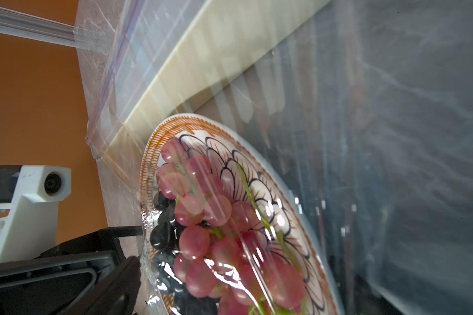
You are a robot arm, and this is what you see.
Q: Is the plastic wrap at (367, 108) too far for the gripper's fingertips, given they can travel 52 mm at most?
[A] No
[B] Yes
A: [B] Yes
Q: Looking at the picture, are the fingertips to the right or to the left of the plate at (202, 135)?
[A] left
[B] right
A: [B] right
